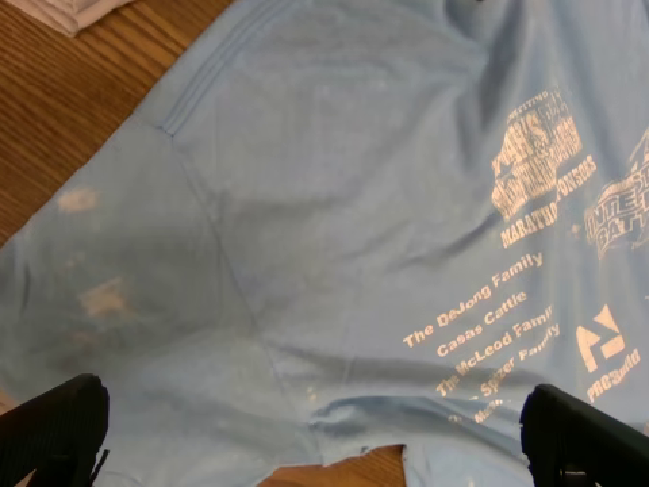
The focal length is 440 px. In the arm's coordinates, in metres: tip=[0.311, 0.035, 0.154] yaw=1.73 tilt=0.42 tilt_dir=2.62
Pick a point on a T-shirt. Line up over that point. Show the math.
T-shirt: at (402, 218)
Going straight down, the gripper lands at: (238, 266)
Offset right in the picture ~ 0.100 m
Offset up in the picture ~ 0.026 m
Picture right, in the arm's axes = (cos(yaw), sin(yaw)) = (cos(1.73), sin(1.73)) = (-0.159, 0.987)
Picture up, in the arm's axes = (-sin(yaw), cos(yaw)) = (-0.987, -0.159)
Move = offset right * picture right + offset up * picture up = 0.100 * (-0.159, 0.987) + 0.026 * (-0.987, -0.159) = (-0.042, 0.095) m
Goal = tip + move = (0.311, 0.035) + (-0.042, 0.095) = (0.269, 0.130) m
Distance to move = sqrt((-0.042)**2 + 0.095**2) = 0.104 m
Lined up already (within 0.02 m)? 0.104 >= 0.02, so no
